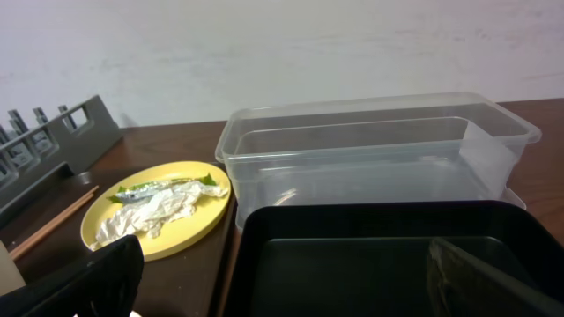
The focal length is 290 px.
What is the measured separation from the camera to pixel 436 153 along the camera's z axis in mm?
291

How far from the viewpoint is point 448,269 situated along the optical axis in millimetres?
79

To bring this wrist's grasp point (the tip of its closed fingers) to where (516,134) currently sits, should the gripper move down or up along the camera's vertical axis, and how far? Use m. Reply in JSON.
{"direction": "up", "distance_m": 0.058}

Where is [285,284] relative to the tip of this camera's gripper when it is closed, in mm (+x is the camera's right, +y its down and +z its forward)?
(6, 86, 176)

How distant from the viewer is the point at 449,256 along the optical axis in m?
0.080

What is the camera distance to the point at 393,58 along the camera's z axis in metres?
0.548

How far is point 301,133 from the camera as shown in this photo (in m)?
0.409

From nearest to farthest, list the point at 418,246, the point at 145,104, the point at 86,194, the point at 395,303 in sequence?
the point at 395,303 < the point at 418,246 < the point at 86,194 < the point at 145,104

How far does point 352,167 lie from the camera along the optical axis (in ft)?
1.004

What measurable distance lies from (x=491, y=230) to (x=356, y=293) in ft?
0.518

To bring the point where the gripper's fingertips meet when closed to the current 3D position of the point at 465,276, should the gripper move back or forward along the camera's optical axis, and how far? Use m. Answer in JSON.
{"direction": "back", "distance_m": 0.022}

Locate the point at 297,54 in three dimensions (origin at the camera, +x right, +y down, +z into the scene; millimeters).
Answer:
(35, -201, 557)

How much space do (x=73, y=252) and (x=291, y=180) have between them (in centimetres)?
27.1

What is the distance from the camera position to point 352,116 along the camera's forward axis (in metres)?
0.402

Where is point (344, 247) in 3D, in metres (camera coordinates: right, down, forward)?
(0.068, 0.096, 0.301)

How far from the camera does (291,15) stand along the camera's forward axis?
52.2cm

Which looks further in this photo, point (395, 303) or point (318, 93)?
point (318, 93)

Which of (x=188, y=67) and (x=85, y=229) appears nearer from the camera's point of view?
(x=85, y=229)

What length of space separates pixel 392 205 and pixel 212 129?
42.1cm

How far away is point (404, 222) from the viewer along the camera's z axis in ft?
0.978

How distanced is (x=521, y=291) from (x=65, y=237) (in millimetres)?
442

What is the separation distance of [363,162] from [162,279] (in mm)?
239

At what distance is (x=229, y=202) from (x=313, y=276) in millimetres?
149

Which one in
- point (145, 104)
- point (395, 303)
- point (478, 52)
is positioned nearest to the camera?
point (395, 303)

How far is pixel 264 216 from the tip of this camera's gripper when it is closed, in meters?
0.215

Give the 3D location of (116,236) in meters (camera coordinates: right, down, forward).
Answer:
(-0.187, 0.091, 0.327)

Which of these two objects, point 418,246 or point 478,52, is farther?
point 478,52
